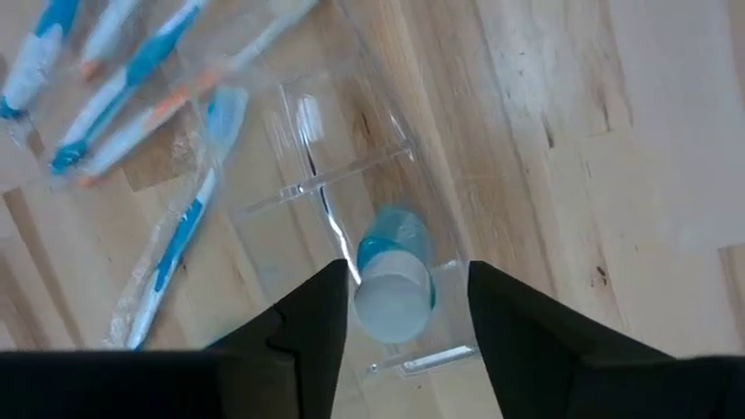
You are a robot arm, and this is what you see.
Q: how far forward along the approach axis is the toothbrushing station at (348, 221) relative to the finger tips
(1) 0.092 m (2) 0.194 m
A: (1)
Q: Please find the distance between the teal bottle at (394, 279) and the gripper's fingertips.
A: 0.011 m
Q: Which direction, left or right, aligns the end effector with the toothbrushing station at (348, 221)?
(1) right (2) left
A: (2)
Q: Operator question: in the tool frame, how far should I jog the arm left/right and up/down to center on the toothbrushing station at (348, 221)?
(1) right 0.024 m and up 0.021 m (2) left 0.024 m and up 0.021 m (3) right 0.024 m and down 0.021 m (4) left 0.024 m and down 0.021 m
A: (4)
